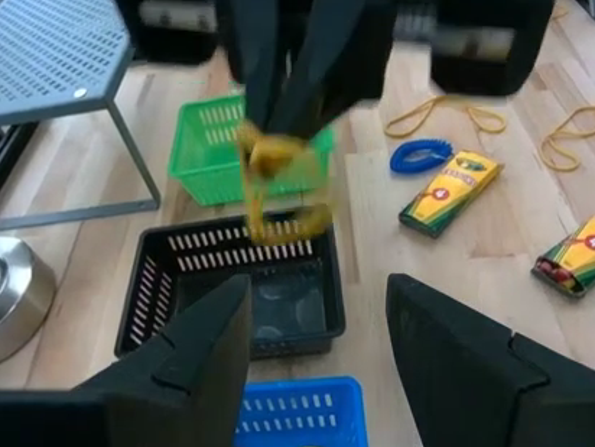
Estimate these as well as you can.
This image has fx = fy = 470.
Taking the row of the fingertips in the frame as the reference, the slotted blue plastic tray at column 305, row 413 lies below it.
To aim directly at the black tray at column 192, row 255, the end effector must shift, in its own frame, down.
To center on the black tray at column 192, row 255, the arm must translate left.
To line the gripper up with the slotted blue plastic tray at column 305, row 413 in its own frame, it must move 0.16 m down.
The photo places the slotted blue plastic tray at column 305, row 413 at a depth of 0.28 m.
